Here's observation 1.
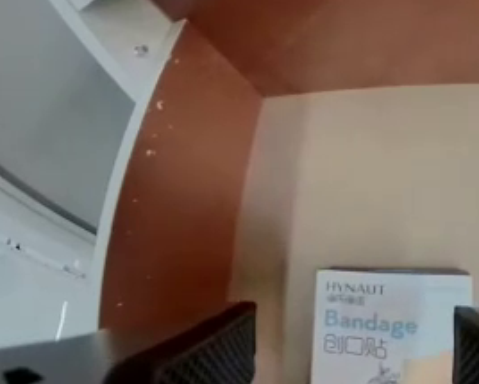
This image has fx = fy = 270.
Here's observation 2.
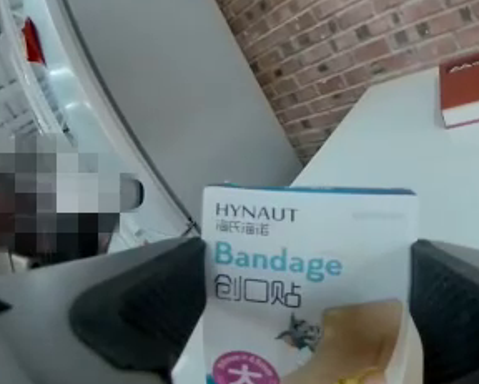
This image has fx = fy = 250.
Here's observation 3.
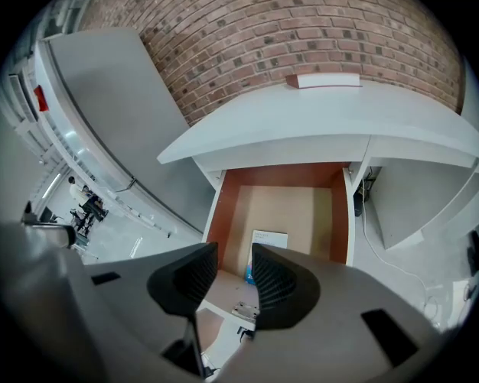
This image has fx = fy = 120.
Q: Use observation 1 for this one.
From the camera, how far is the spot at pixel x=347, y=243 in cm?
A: It's 19.1 centimetres away.
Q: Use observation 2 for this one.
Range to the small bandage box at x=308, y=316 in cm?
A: About 9.0 centimetres.
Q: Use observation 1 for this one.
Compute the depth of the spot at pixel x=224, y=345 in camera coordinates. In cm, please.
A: Roughly 7.8 centimetres.
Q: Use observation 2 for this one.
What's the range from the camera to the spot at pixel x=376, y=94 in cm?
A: I'd say 59.0 centimetres.
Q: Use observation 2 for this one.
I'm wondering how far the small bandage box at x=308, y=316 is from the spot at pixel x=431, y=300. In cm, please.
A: Estimated: 4.3 centimetres.
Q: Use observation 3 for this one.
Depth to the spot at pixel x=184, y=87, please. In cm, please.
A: I'd say 53.3 centimetres.
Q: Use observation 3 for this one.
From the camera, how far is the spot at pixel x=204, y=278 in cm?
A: Looks like 8.1 centimetres.
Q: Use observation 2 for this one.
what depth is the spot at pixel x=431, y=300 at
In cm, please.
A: I'd say 6.6 centimetres.
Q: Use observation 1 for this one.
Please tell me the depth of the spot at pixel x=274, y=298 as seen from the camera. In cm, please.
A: Close to 21.6 centimetres.
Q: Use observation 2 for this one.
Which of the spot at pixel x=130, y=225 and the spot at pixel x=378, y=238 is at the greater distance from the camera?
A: I think the spot at pixel x=130, y=225.
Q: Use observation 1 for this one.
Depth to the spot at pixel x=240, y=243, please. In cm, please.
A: Roughly 24.5 centimetres from the viewpoint.
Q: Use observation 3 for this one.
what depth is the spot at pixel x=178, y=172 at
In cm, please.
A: Roughly 62.8 centimetres.
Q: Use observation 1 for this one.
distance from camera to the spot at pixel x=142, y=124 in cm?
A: Close to 17.7 centimetres.
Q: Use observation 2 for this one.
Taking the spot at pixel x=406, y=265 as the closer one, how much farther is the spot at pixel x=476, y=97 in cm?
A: 16.3 centimetres.
